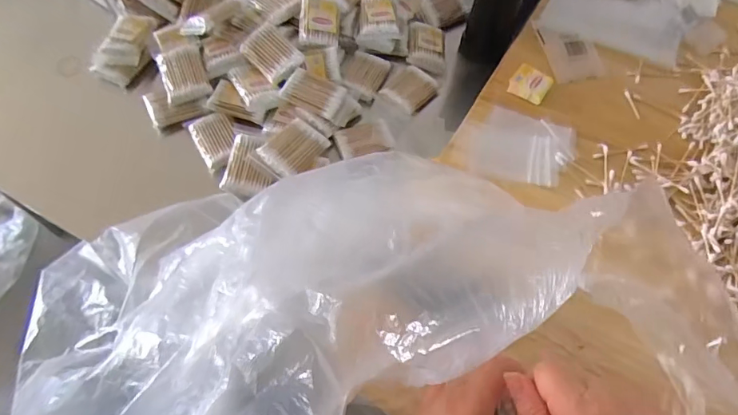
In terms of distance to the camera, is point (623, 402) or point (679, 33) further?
point (679, 33)

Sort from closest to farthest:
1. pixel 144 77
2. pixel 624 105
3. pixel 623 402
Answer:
1. pixel 623 402
2. pixel 624 105
3. pixel 144 77

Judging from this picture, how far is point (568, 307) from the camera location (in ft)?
1.58

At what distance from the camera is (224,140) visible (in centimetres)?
62.3

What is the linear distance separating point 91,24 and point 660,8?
1000mm

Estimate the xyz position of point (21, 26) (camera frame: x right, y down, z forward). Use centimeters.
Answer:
(-58.2, -30.3, 79.2)

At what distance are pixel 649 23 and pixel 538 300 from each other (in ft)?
1.95

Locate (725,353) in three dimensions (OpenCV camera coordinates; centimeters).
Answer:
(29.6, 12.1, 39.2)

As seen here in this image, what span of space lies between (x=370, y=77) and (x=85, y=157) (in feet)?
2.09

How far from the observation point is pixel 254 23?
67.5 cm

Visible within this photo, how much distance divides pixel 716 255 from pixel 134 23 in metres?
0.80

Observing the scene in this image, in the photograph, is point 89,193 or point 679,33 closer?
point 679,33

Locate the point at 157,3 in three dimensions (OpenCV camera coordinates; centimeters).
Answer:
(-31.1, -30.0, 69.5)

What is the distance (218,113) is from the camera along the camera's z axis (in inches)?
24.92

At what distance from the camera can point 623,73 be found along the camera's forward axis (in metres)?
0.64

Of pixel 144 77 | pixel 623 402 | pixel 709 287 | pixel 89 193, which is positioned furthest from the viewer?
pixel 89 193

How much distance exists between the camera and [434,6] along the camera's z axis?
0.73 meters

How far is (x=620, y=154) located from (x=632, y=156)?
14 millimetres

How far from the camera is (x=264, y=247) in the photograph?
260 mm

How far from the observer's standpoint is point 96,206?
964 mm

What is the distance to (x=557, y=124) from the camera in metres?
0.59

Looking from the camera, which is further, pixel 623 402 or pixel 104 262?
pixel 104 262

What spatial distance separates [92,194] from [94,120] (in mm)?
151
